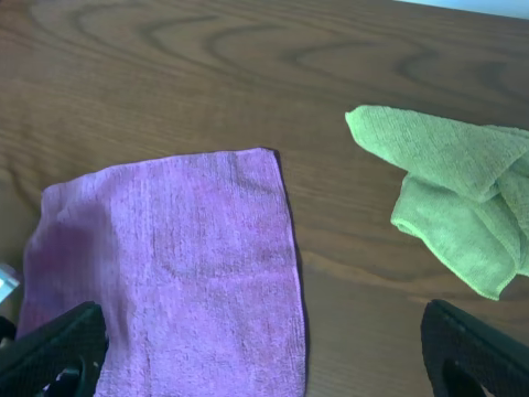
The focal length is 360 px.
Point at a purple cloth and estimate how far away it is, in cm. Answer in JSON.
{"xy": [162, 242], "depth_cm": 39.9}
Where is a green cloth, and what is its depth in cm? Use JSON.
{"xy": [505, 203], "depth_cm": 34.4}
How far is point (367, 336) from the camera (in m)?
0.355
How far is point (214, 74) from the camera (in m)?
0.449
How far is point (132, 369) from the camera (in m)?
0.369
